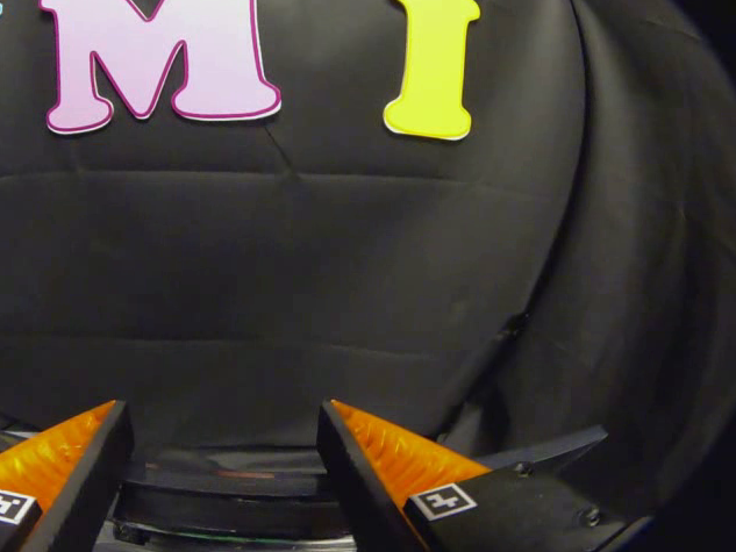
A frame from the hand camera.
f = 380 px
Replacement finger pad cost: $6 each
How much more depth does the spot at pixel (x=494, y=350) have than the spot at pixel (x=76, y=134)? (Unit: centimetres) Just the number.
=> 59.4
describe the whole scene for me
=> A black, creased fabric backdrop fills most of the view, with a light purple M and a yellow letter shape partly cut off at the top. Two gripper fingers with orange inserts and small black-and-white markers come in from the bottom.
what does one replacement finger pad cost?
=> $6 each
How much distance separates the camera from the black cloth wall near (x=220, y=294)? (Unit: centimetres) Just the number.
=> 61.1
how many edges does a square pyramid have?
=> A square pyramid has 8 edges.
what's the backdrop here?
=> It's a dark, creased fabric-like sheet hanging behind everything.
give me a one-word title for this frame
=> Letters
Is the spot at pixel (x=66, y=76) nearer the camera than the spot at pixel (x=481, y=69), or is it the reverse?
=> spot at pixel (x=66, y=76)
